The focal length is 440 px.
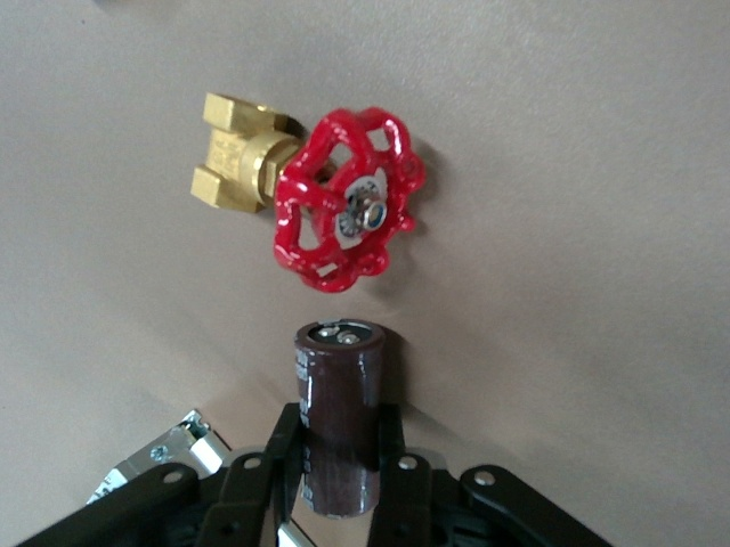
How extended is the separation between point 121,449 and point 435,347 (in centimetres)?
18.3

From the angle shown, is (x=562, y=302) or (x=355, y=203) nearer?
(x=355, y=203)

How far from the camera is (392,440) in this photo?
134 mm

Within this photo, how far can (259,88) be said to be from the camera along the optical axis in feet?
0.50

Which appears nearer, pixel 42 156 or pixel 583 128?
pixel 583 128

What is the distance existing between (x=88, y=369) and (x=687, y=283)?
257 millimetres

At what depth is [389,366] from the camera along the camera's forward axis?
15.9 centimetres

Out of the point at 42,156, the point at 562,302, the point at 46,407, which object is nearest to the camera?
the point at 562,302

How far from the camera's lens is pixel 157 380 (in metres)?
0.21

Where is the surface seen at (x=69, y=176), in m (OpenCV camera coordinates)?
(-0.135, -0.046, 0.198)

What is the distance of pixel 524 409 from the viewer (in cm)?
14.4

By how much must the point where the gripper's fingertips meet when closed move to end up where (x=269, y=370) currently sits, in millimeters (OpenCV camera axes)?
(-30, -25, 15)

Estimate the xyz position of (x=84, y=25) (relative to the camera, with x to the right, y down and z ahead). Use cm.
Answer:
(-11.4, -10.1, 17.6)

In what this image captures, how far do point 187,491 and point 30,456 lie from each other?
0.23m

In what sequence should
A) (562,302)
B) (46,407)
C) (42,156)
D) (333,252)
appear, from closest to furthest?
(333,252)
(562,302)
(42,156)
(46,407)

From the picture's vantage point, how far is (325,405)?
5.44 inches

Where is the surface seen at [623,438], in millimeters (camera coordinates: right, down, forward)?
(78, 49, 134)

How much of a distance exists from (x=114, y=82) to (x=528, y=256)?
173 millimetres

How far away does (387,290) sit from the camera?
152 mm

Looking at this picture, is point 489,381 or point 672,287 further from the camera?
point 489,381

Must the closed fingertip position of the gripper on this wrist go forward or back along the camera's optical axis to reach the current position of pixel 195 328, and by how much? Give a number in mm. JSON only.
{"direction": "forward", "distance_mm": 25}

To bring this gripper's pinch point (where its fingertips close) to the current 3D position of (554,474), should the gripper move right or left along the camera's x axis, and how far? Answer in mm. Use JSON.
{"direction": "right", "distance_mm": 72}

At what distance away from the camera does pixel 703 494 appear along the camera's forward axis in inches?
5.07

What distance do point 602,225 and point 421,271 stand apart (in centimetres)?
5.5

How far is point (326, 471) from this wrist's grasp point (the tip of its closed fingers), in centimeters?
2.0

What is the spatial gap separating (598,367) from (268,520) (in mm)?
101

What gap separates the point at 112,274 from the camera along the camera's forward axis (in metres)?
0.20
